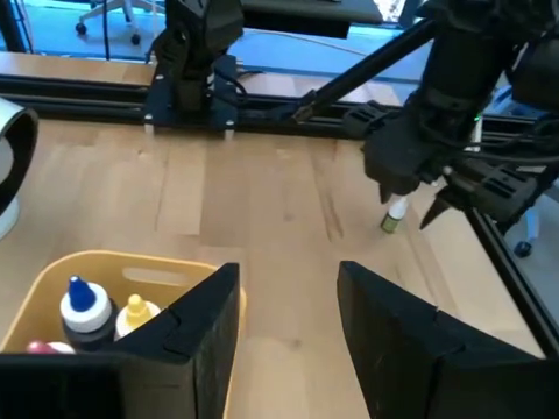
Prompt: Of the two, the surface at (176, 263) and the surface at (353, 82), which is closest to the camera?
Response: the surface at (176, 263)

Prompt: Which sits in front relative to the camera, the surface at (518, 343) or the surface at (507, 75)?
Response: the surface at (507, 75)

Prompt: What is the distance between the camera and the surface at (133, 244)? Roughly is fine.
Response: around 373 millimetres

Prompt: please estimate depth for the surface at (465, 257)
Roughly is fine.
Response: around 437 millimetres

Prompt: How far off is the surface at (176, 263) from the surface at (507, 75)? Roughly is fine.
Response: around 285 millimetres

